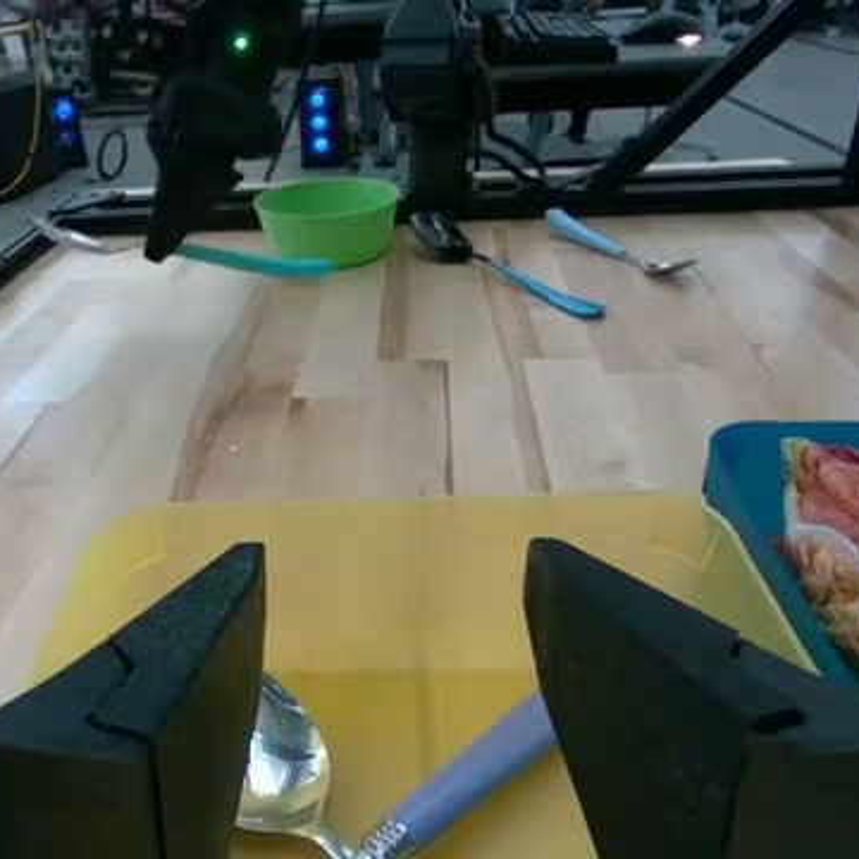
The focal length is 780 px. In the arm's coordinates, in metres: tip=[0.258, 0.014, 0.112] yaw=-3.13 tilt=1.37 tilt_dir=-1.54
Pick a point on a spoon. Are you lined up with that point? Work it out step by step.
Spoon: at (285, 790)
Going straight down, the gripper lands: below the picture
Error right in the picture ~ -0.030 m
Error up in the picture ~ 0.047 m
Picture right, in the arm's axes = (cos(yaw), sin(yaw)) = (cos(-3.13), sin(-3.13)) = (-1.000, -0.012)
Picture up, in the arm's axes = (-sin(yaw), cos(yaw)) = (0.012, -1.000)
Move = error right * picture right + error up * picture up = -0.030 * (-1.000, -0.012) + 0.047 * (0.012, -1.000) = (0.031, -0.047) m
New position = tip + move = (0.258, 0.014) + (0.031, -0.047) = (0.289, -0.033) m
Length of the move = sqrt(0.031**2 + (-0.047)**2) = 0.056 m
Lined up (within 0.02 m)? 0.056 >= 0.02, so no
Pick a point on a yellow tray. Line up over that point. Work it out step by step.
Yellow tray: at (397, 628)
Going straight down, the gripper lands: below the picture
Error right in the picture ~ 0.005 m
Error up in the picture ~ 0.113 m
Picture right, in the arm's axes = (cos(yaw), sin(yaw)) = (cos(-3.13), sin(-3.13)) = (-1.000, -0.012)
Picture up, in the arm's axes = (-sin(yaw), cos(yaw)) = (0.012, -1.000)
Move = error right * picture right + error up * picture up = 0.005 * (-1.000, -0.012) + 0.113 * (0.012, -1.000) = (-0.004, -0.113) m
New position = tip + move = (0.258, 0.014) + (-0.004, -0.113) = (0.254, -0.099) m
Length of the move = sqrt((-0.004)**2 + (-0.113)**2) = 0.113 m
Lined up before the move (within 0.02 m)? 0.113 >= 0.02, so no
